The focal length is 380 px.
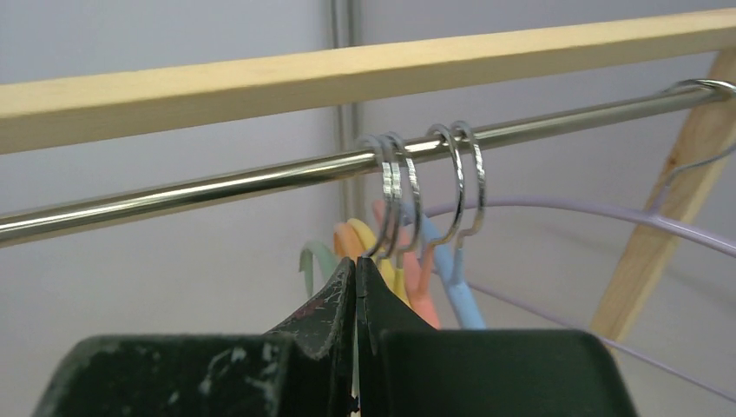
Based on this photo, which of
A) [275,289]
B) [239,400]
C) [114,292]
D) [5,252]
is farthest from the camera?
[275,289]

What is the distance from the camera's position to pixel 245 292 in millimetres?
557

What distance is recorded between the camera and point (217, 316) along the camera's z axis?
0.537m

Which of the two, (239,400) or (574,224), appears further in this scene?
(574,224)

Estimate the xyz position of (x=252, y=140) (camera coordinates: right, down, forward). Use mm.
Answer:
(-148, -90, 477)

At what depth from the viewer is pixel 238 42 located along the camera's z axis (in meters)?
0.418

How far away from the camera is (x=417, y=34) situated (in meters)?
0.426

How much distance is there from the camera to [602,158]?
0.314 metres

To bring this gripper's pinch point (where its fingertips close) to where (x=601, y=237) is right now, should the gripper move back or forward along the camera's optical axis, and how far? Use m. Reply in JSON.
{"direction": "forward", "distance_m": 0.191}

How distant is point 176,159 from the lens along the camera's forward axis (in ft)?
1.405

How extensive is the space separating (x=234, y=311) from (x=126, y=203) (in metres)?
0.479

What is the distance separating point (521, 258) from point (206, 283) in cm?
40.1

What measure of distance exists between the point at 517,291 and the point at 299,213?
1.054 feet

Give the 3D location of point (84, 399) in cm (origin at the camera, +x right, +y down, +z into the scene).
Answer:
(-2.3, 1.5, 3.0)

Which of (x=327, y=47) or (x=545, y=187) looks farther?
(x=327, y=47)

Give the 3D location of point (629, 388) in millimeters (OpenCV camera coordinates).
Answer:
(274, 186, 388)

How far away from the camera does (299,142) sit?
1.721 ft

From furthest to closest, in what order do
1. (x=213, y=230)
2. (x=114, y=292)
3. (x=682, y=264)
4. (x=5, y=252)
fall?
(x=213, y=230)
(x=114, y=292)
(x=5, y=252)
(x=682, y=264)

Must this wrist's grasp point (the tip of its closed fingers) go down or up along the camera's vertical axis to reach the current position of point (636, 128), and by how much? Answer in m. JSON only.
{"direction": "up", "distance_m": 0.084}

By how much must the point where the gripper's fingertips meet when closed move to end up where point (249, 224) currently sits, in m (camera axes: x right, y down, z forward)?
(-0.159, -0.002, 0.366)

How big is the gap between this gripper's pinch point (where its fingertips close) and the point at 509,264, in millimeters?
334

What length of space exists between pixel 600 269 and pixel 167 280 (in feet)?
1.587

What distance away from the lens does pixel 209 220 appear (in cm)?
47.0

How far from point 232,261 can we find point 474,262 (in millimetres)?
326

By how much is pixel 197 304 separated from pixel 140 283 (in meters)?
0.087

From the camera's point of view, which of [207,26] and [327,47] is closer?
[207,26]

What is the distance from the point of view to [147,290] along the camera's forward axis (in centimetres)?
45.0
